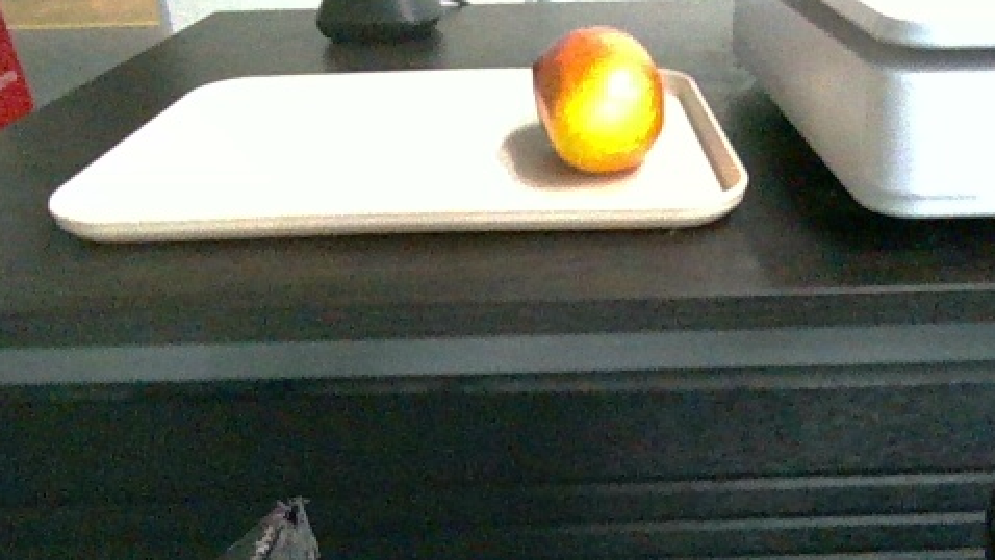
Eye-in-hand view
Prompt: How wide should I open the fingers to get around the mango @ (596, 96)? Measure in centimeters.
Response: 6.0 cm

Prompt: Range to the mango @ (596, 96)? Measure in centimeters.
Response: Depth: 37.6 cm.

